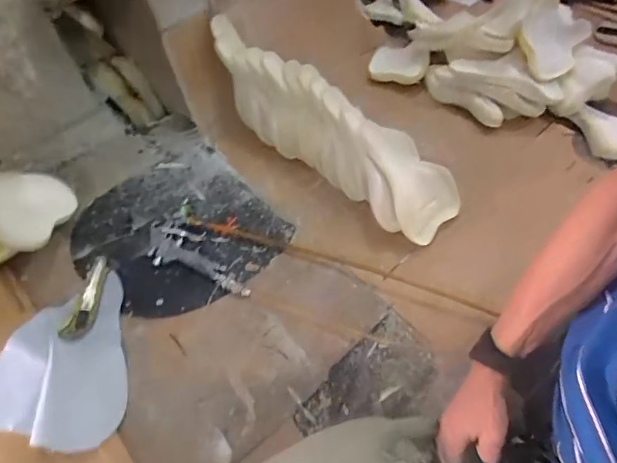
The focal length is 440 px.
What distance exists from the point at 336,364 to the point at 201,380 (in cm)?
21.7

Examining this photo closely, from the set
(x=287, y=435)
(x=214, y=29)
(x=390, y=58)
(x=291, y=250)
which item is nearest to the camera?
(x=287, y=435)

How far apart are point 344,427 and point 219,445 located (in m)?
0.187

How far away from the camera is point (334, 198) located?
35.68 inches

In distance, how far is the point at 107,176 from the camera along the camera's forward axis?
3.076ft

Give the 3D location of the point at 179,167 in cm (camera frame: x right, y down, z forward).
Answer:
(-27.9, -13.8, 94.6)

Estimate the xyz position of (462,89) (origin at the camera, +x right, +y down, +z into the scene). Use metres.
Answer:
(0.360, -0.331, 1.018)

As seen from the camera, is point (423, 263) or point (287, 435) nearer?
point (287, 435)

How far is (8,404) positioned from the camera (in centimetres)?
65.3

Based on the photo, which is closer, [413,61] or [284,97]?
[284,97]

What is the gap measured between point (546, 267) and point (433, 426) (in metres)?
0.265

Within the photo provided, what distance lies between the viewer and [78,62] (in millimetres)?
908

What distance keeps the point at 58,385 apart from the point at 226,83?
0.722 metres

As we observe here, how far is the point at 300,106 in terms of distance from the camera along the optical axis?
0.869 meters

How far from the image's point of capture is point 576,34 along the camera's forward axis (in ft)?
3.545

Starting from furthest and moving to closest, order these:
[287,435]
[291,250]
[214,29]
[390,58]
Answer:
[390,58] → [214,29] → [291,250] → [287,435]

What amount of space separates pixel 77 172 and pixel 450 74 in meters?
0.852

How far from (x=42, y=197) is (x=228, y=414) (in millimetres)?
510

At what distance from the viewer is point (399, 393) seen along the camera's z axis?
0.674m

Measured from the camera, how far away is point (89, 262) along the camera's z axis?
31.32 inches

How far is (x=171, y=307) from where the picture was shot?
0.756 m

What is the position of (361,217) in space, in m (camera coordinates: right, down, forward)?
(0.106, -0.027, 0.868)

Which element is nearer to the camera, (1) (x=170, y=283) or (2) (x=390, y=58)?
(1) (x=170, y=283)
